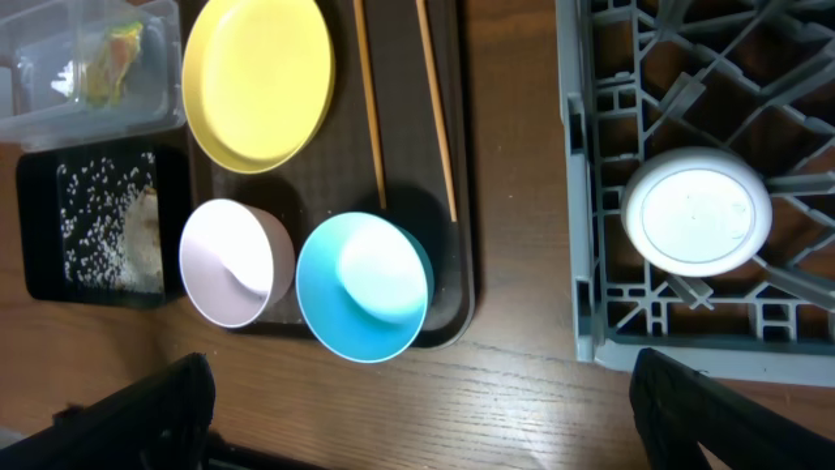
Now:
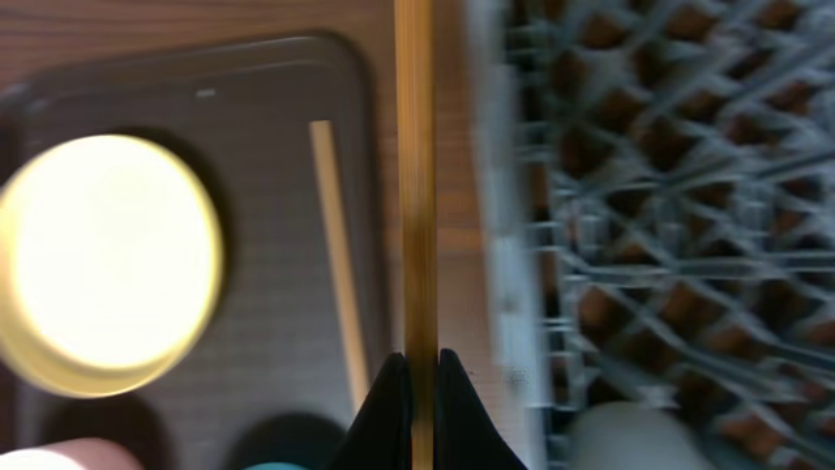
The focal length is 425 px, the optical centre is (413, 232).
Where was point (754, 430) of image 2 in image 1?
out of view
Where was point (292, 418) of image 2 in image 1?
[391, 189]
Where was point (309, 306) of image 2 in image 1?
[403, 96]
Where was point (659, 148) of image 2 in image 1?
out of view
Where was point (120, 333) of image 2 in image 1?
[268, 133]
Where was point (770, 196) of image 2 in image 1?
out of view
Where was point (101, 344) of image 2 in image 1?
[256, 142]
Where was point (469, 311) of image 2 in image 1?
[540, 88]
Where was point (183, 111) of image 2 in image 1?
out of view
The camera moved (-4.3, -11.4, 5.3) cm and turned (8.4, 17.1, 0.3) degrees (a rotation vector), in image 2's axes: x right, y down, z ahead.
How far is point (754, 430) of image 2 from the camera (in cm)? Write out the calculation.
Match in image 1: out of view, so can't triangulate
Depth by eye ≈ 25.7 cm
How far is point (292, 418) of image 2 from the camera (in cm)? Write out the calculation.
Match in image 1: (391, 189)
Lens distortion: small
Without the rotation = (391, 189) rotated by (-8.4, -17.1, -0.3) degrees = (258, 252)
Shift in y = 252 - 418 = -166 px
Pixels from centre = 252 - 232 = 20 px
Depth = (focal length · move down - pixels from centre · move ahead) / shift = (425 · (-11.4) - 20 · 5.3) / (-166) = (-4845 - 106) / (-166) = -4951 / (-166) = 29.8 cm
